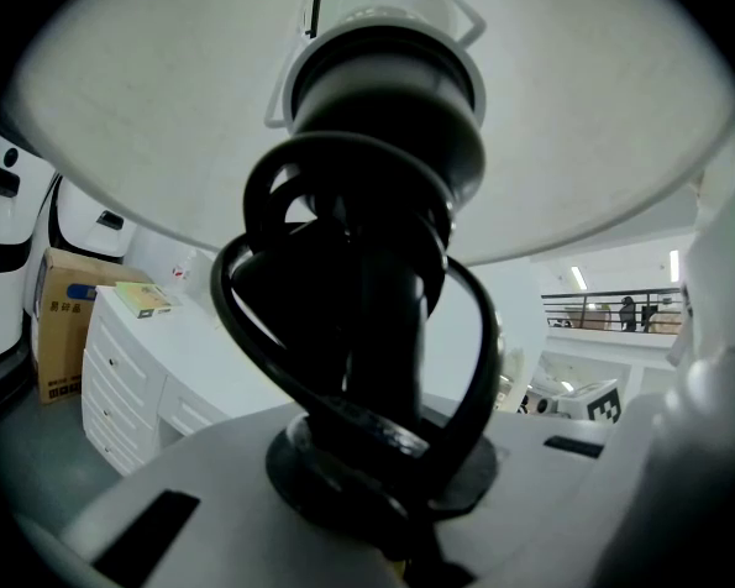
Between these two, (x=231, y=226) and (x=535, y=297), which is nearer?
(x=231, y=226)

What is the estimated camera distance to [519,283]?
1407 millimetres

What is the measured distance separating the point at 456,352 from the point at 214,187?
173.4cm

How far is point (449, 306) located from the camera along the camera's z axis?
117.9 centimetres

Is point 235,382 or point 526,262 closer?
point 235,382

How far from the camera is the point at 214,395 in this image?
37.3cm

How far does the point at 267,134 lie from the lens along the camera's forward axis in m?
0.778

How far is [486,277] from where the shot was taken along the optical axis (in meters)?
1.278

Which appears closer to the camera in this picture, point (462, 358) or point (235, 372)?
point (235, 372)

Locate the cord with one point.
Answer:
(471, 350)

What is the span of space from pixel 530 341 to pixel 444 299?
3.970 ft

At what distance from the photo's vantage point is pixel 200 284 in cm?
77.6

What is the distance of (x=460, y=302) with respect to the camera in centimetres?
120.8

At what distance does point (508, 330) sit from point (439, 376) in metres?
0.778

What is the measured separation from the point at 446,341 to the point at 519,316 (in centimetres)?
87.8

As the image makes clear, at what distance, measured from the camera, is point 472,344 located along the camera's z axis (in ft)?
4.063

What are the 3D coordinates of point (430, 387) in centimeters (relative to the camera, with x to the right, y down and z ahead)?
(41.7, 62.5, 112.7)

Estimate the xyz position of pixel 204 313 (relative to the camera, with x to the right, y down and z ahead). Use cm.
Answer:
(-75.7, 8.7, 71.1)
